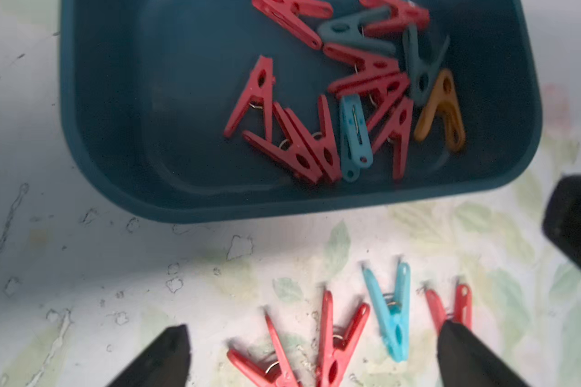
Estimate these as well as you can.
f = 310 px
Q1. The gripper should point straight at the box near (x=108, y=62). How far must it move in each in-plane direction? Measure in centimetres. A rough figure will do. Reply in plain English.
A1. Jog 11 cm left and 6 cm up.

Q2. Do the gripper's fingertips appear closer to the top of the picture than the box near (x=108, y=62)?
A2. No.

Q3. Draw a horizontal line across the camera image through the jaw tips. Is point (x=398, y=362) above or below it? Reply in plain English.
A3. Point (x=398, y=362) appears below the jaw tips in the camera image.

